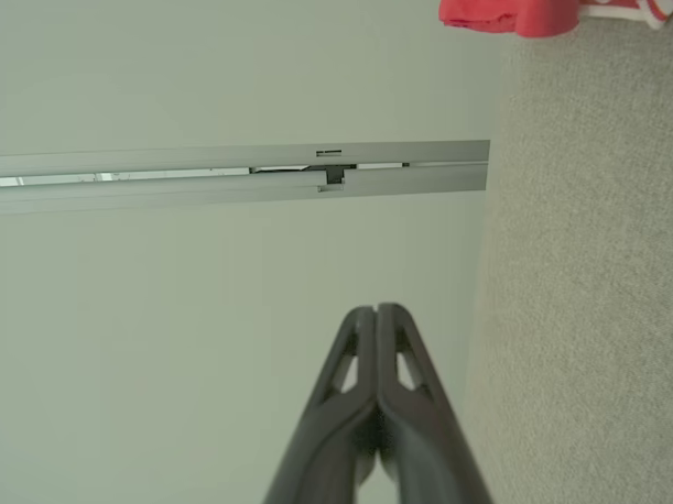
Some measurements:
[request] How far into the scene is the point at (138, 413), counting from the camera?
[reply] about 0.917 meters
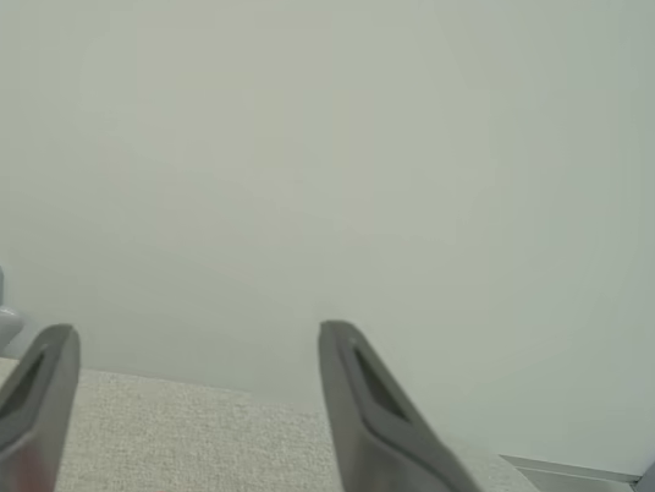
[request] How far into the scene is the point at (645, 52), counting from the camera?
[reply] about 0.647 meters
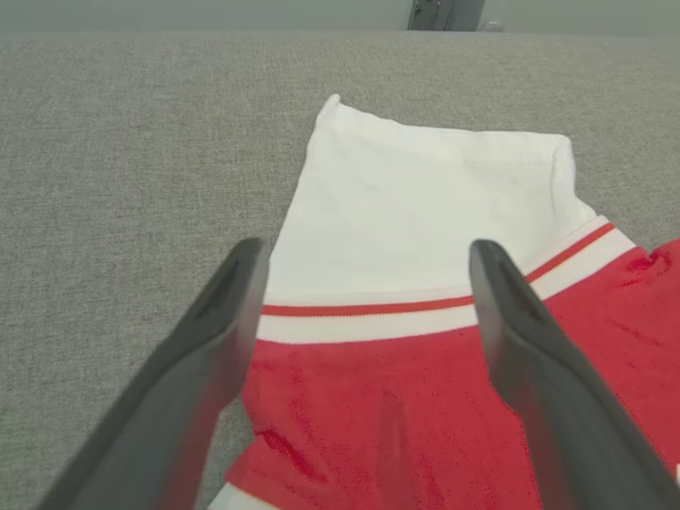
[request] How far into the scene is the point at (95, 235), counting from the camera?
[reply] about 0.196 meters
